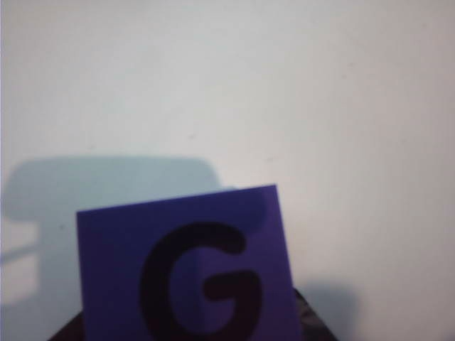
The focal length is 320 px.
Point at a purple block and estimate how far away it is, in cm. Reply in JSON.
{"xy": [192, 268], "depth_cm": 7.1}
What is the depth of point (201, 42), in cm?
14.0
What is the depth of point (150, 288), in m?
0.070
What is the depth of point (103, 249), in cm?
7.0
